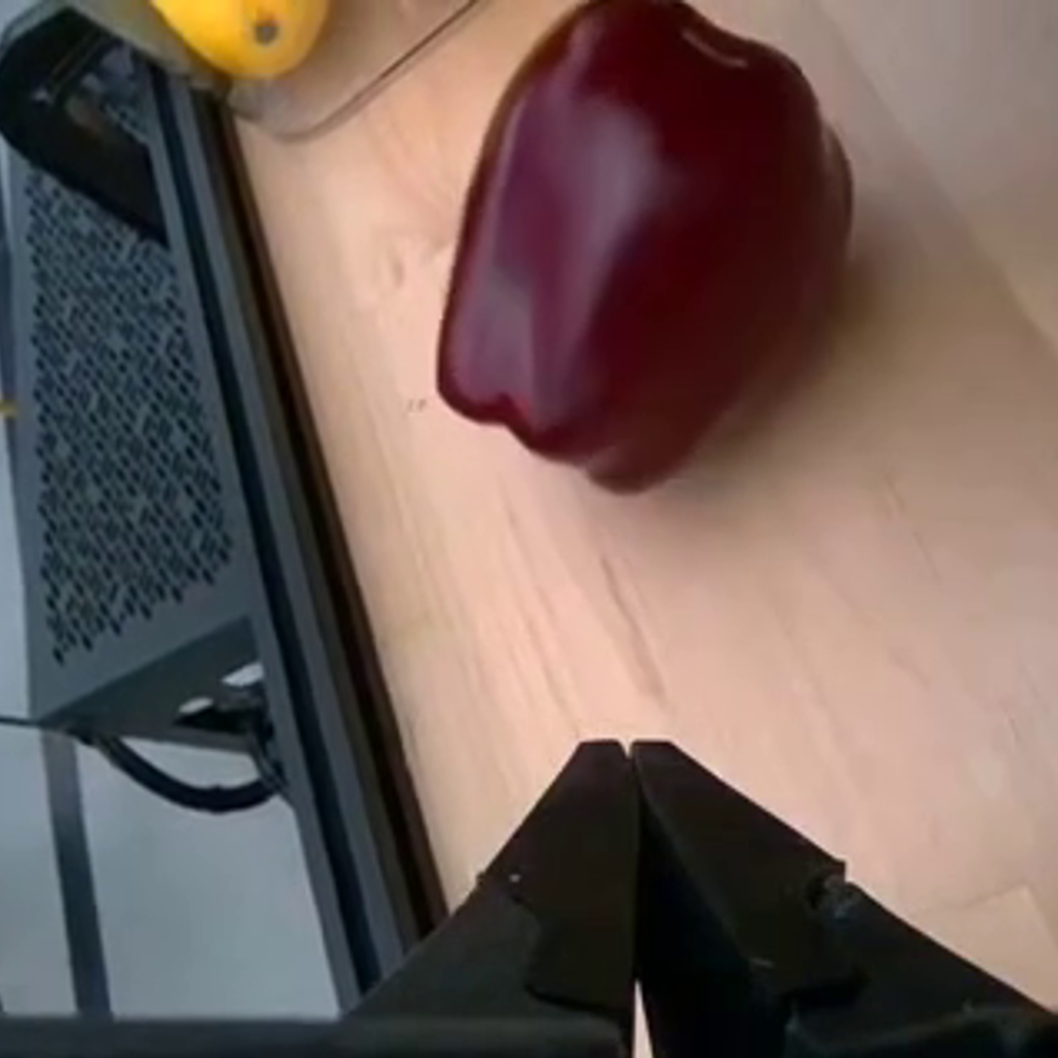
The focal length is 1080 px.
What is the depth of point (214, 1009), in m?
1.360
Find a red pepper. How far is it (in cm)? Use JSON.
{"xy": [657, 217], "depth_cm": 17.6}
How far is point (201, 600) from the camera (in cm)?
70.2
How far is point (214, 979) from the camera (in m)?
1.370
